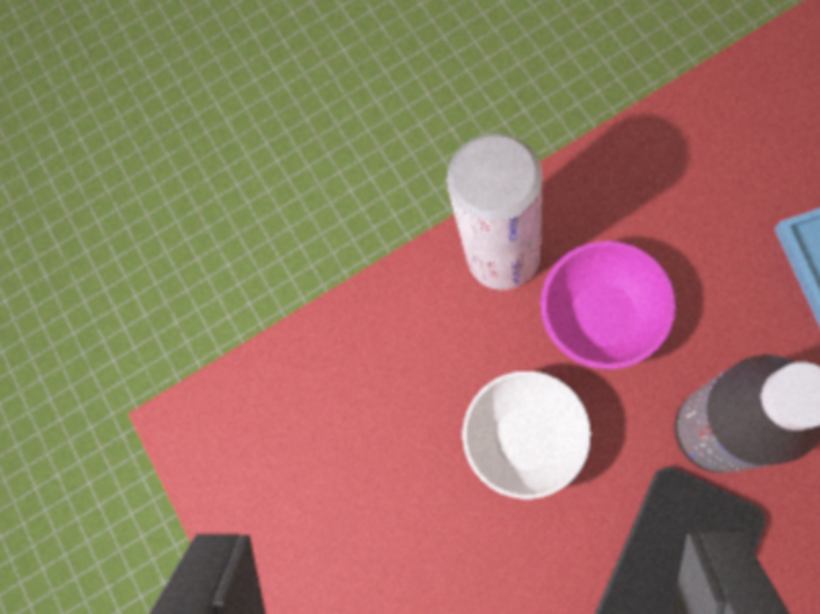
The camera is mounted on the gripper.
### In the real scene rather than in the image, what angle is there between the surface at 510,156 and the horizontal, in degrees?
~0 degrees

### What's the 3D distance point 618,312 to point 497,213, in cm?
~15 cm

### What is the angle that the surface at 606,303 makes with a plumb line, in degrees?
~90 degrees

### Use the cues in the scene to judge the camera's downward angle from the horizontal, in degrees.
~71 degrees

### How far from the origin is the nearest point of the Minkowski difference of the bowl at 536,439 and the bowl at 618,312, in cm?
~2 cm

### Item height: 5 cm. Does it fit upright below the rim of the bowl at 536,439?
no

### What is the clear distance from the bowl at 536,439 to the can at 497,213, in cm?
~7 cm

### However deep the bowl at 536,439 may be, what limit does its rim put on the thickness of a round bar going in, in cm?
~8 cm

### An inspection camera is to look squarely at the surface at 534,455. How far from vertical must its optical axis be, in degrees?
~1 degree

